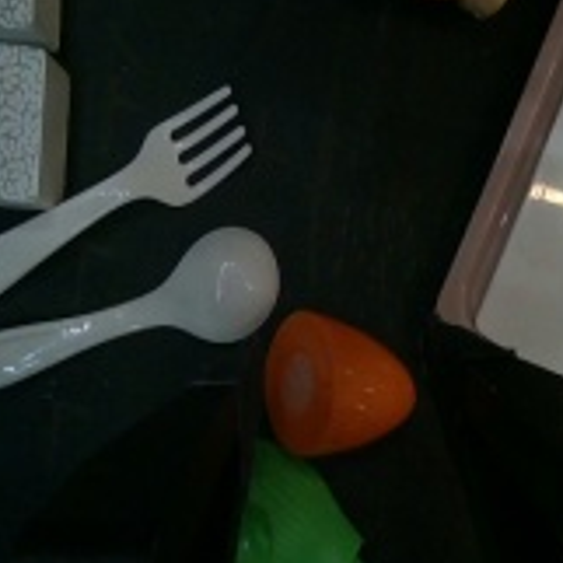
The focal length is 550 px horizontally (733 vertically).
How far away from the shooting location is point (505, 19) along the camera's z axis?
180 millimetres

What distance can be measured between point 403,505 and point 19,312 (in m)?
0.135

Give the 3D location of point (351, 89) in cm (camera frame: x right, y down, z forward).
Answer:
(2.4, -4.8, 18.1)

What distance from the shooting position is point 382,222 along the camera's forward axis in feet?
0.596

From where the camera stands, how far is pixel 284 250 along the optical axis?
182mm

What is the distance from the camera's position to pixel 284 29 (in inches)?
7.16

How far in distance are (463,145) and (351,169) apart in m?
0.039

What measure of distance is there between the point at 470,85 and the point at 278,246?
0.253ft

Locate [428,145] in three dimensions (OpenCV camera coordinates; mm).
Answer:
(50, -35, 181)

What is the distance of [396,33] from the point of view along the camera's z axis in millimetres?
181

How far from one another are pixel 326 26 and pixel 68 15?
85 millimetres

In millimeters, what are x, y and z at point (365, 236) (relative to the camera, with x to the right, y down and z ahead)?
(28, -11, 182)

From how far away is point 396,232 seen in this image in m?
0.182

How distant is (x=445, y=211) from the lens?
18.1 centimetres

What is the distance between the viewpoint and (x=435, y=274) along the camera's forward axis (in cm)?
18.1

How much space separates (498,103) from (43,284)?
157 mm

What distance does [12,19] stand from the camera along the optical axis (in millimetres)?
170
